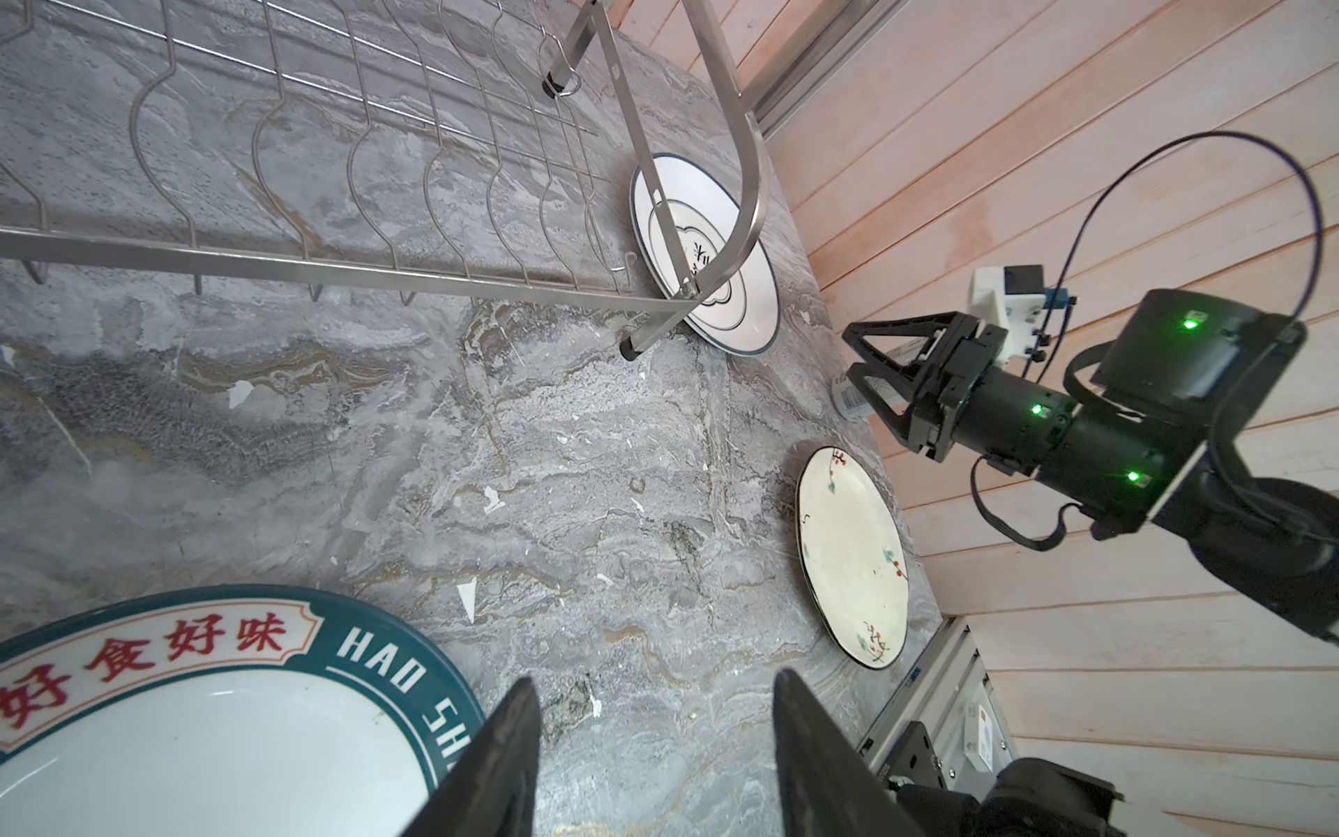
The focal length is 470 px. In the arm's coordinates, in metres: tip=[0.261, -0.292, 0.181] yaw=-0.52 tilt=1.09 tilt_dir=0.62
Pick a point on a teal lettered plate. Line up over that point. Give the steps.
Teal lettered plate: pixel (217, 724)
Going straight down, the gripper lands at: (427, 697)
Offset right in the picture ~ -0.067 m
Offset up in the picture ~ -0.007 m
Picture right, in the arm's axes = (cos(yaw), sin(yaw)) = (cos(-0.52), sin(-0.52)) = (0.868, -0.497)
Picture up, in the arm's axes = (-sin(yaw), cos(yaw)) = (0.497, 0.868)
Move = offset right * picture right + offset up * picture up = -0.067 * (0.868, -0.497) + (-0.007) * (0.497, 0.868) = (-0.062, 0.027) m
Target = tip + move = (0.261, -0.292) + (-0.062, 0.027) = (0.199, -0.265) m
Distance to move = sqrt((-0.062)**2 + 0.027**2) = 0.068 m
Lined up before the move (within 0.02 m)? 0.068 >= 0.02, so no
